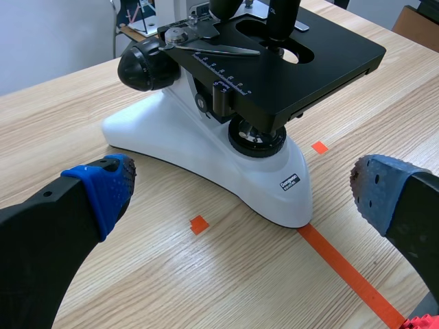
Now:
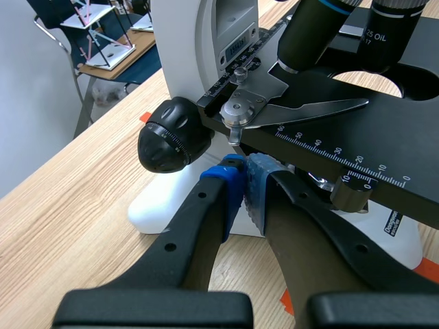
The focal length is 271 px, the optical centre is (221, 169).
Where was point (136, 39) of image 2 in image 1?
hidden
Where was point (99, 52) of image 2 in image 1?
[142, 19]
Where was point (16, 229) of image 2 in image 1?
[16, 116]
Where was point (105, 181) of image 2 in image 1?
[97, 104]
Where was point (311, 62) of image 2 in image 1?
[227, 14]
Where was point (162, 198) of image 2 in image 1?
[131, 118]
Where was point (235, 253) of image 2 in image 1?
[172, 181]
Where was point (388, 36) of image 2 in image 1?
[278, 12]
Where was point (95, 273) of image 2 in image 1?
[62, 162]
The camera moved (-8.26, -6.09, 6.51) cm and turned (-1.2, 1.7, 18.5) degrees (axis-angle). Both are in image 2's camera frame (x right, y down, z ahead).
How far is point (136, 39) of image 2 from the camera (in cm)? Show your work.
Same point in image 1: hidden, so can't triangulate
Estimated depth ≈ 115.1 cm
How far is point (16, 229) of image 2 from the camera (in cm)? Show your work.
Same point in image 1: (16, 116)
Lens distortion: small
Corrected for the turn = (16, 116) rotated by (1.2, -1.7, -18.5) degrees = (-5, 180)
Parallax in y = 180 - 229 = -49 px
Pixels from centre = 180 - 169 = 11 px
Depth = (focal length · move down - pixels from centre · move ahead) / parallax = (271 · (-6.09) - 11 · 6.51) / (-49) = (-1650.39 - 71.61) / (-49) = -1722 / (-49) = 35.1 cm
